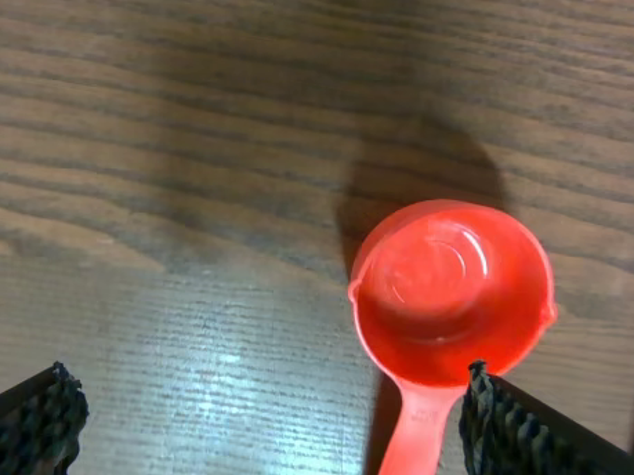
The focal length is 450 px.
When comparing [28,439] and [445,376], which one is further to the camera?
[445,376]

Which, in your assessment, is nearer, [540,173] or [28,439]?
[28,439]

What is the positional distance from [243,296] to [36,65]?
11.8 cm

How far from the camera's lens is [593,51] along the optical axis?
0.579 ft

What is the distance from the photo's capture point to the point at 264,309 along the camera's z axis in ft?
0.577

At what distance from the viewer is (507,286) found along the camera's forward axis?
0.168 m

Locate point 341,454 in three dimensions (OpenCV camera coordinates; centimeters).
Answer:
(1.0, 8.9, 18.5)

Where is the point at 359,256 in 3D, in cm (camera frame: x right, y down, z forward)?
(1.5, 0.7, 16.2)

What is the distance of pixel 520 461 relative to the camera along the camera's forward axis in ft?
0.270

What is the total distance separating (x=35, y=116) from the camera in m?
0.161

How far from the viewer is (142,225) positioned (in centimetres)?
16.9

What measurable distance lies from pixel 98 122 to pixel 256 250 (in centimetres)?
7.7

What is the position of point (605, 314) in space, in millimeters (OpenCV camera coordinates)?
(114, 31, 187)

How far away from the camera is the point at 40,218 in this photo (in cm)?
16.5

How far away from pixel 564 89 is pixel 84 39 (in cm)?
18.1

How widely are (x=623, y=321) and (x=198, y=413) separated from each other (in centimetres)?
17.4

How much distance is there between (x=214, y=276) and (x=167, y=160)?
48 mm

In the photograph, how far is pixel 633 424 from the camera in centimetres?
19.3

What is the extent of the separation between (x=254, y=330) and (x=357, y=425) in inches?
2.27

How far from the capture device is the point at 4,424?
0.067 m

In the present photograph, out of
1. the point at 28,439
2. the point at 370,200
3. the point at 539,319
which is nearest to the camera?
the point at 28,439

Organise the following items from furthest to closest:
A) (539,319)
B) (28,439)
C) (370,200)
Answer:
1. (370,200)
2. (539,319)
3. (28,439)

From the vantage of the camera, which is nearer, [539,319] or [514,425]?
[514,425]
